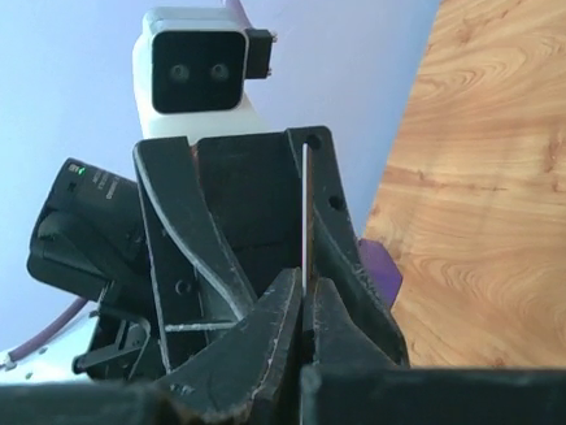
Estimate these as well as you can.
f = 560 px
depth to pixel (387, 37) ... 0.769 m.
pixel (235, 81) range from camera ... 0.261 m.
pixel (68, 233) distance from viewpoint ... 0.295 m.
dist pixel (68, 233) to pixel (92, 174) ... 0.034 m.
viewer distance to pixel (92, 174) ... 0.306 m.
